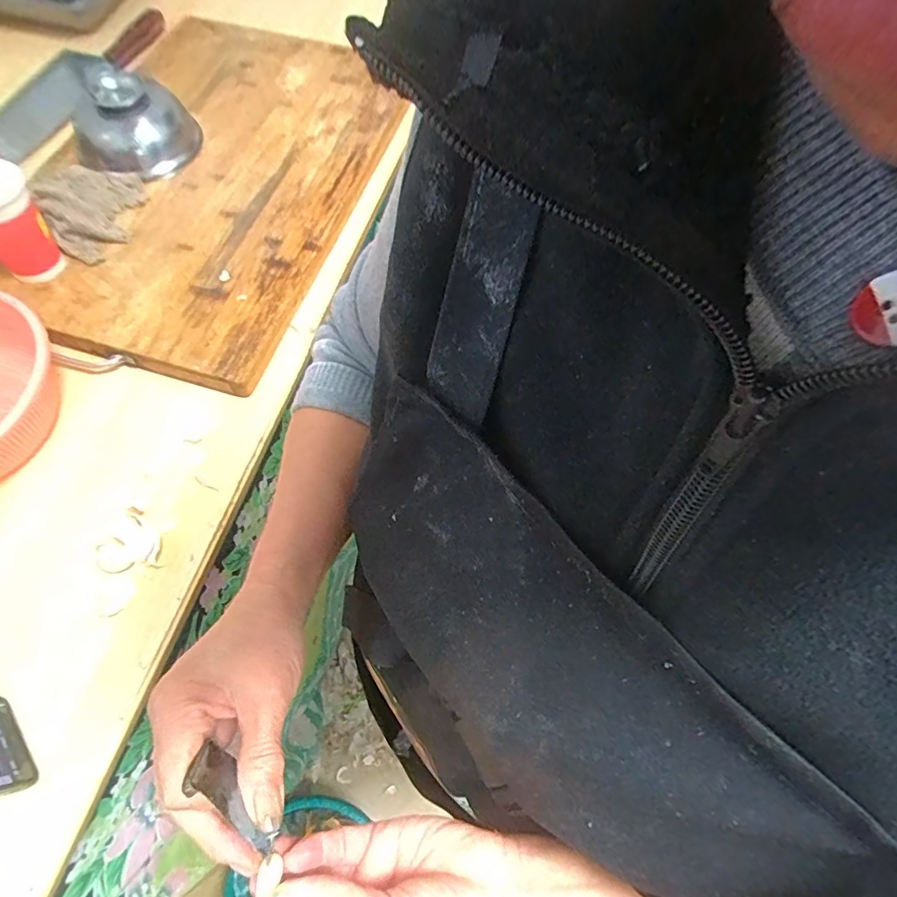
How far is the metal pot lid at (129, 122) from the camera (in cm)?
57.6
